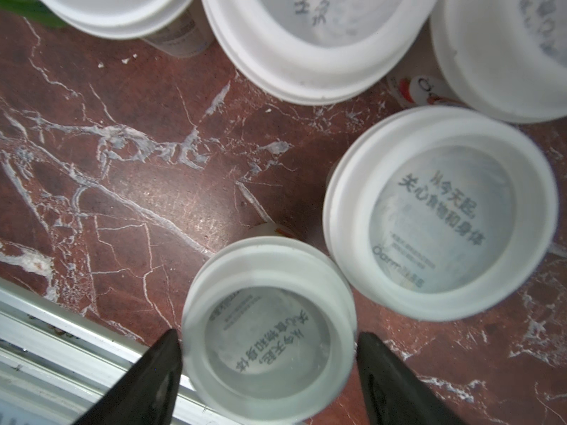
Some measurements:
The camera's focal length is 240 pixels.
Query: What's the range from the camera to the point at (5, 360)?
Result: 6.9 inches.
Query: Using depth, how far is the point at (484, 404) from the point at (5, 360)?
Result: 14.8 inches.
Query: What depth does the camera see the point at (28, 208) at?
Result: 6.0 inches.
